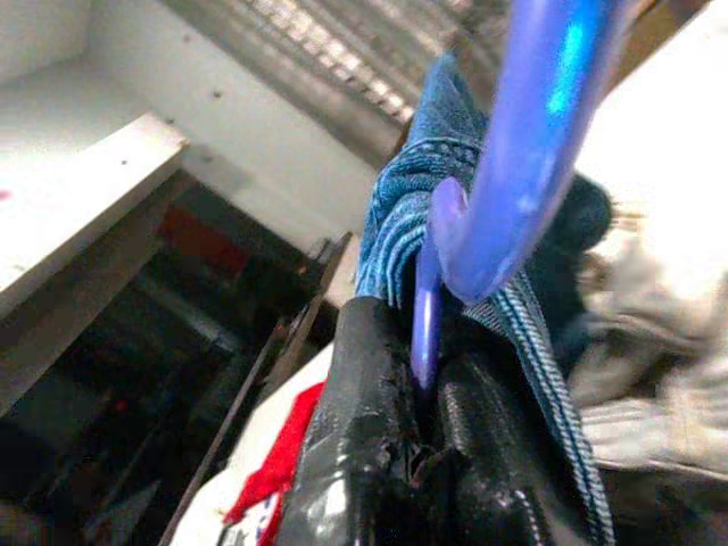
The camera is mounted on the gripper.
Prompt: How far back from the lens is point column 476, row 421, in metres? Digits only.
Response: 0.061

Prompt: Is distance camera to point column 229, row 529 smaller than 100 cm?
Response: yes

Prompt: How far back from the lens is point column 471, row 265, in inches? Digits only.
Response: 2.4

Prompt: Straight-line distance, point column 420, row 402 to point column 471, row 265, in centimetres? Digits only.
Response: 2.3

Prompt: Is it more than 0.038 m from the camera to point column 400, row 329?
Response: yes

